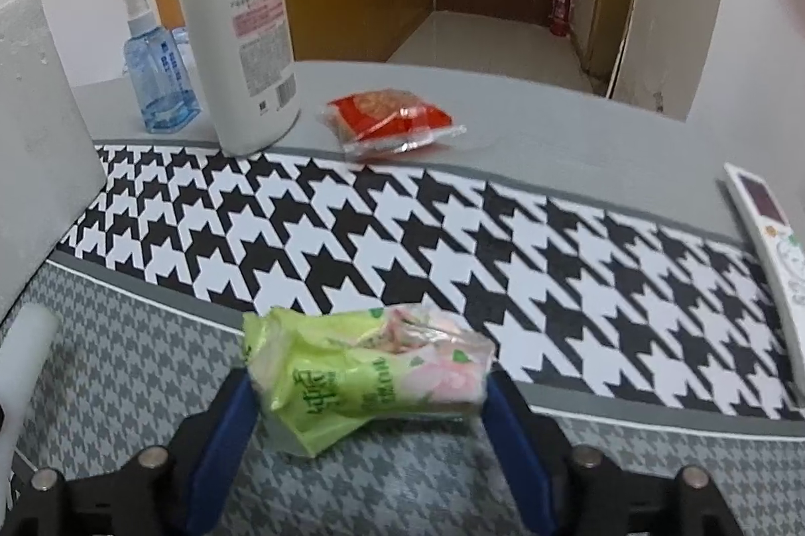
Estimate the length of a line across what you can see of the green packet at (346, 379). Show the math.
True size ≈ 6.6 cm
Opposite edges: (252, 382), (485, 377)
Size in pixels = √((485 − 252)² + (382 − 377)²) = 233 px
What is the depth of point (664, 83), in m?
0.97
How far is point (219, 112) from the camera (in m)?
0.23
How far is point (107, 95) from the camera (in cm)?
39.4
